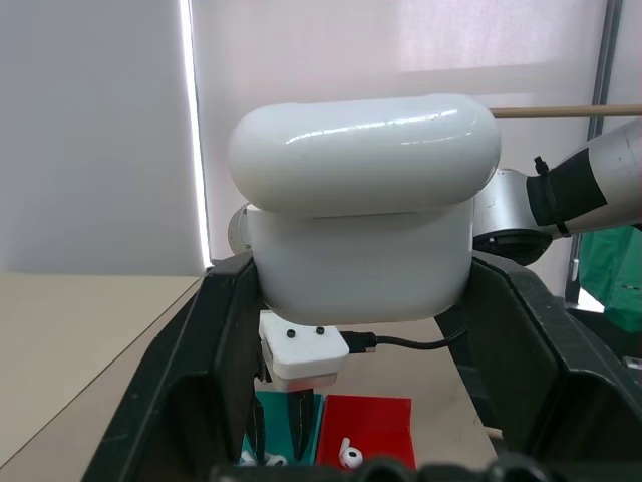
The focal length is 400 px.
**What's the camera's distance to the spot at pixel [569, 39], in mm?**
902 mm

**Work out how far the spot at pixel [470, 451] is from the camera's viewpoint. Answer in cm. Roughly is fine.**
31 cm

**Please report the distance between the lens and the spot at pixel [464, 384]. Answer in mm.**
394 mm

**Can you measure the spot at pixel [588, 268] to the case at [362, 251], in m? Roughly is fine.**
1.05 m

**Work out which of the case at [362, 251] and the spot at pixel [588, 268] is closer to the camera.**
The case at [362, 251]

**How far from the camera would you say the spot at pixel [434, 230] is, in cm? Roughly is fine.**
8 cm

